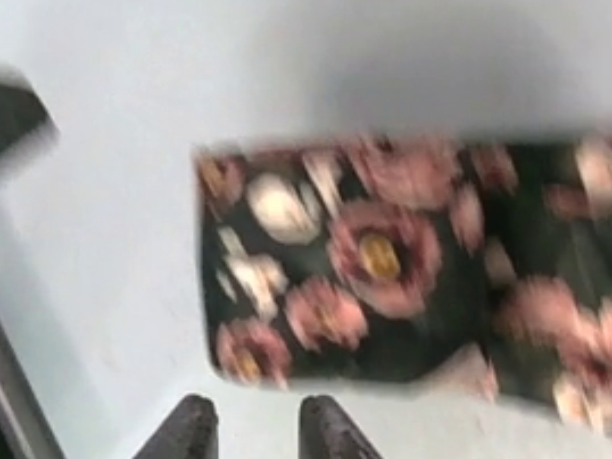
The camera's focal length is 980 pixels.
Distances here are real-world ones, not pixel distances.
From the spot at pixel (x=408, y=121) to the spot at pixel (x=292, y=241) it is 5.7 centimetres.
From the viewpoint, the spot at pixel (x=174, y=53) is farther than the spot at pixel (x=437, y=282) by approximately 10.3 centimetres.
Checking the spot at pixel (x=160, y=378) against the spot at pixel (x=453, y=98), the farther from the camera turns out to be the spot at pixel (x=160, y=378).
The distance from the camera to the spot at pixel (x=271, y=62) is 28.0 centimetres.
The spot at pixel (x=160, y=378) and the spot at pixel (x=271, y=62) are 10.9 centimetres apart.
The spot at pixel (x=292, y=241) lies at roughly 21.3 centimetres from the camera.
From where the picture was taken, the spot at pixel (x=408, y=121) is about 25.2 centimetres away.
